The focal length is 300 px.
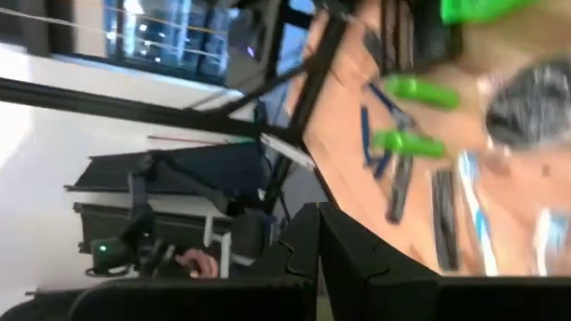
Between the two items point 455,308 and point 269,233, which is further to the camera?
point 269,233

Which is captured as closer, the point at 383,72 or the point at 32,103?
the point at 383,72

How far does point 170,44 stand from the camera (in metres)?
2.92

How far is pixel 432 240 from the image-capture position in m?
0.39

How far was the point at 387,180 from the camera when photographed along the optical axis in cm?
47.9

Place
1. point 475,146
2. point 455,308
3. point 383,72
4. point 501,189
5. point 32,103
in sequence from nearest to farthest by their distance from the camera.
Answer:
point 455,308 → point 501,189 → point 475,146 → point 383,72 → point 32,103

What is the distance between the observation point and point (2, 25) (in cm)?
229.6

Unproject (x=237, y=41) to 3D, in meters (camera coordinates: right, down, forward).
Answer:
(-0.179, -0.444, 1.128)

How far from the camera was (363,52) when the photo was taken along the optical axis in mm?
579

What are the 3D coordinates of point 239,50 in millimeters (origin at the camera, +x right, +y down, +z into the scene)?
(-166, -401, 1107)

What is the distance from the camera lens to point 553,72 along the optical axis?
0.902 feet

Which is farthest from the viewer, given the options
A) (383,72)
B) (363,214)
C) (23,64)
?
(23,64)

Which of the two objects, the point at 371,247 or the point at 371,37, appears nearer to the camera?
the point at 371,247

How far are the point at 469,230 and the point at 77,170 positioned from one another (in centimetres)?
309.5

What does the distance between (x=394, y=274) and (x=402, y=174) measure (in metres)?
0.42

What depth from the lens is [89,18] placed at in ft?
8.29

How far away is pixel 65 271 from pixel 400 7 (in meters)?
3.37

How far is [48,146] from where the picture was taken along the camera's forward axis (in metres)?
2.56

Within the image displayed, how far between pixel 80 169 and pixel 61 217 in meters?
0.44

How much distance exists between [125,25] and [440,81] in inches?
119.28

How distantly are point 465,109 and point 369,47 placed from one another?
252mm

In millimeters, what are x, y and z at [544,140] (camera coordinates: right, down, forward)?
(247, -19, 279)

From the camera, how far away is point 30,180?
2528 mm
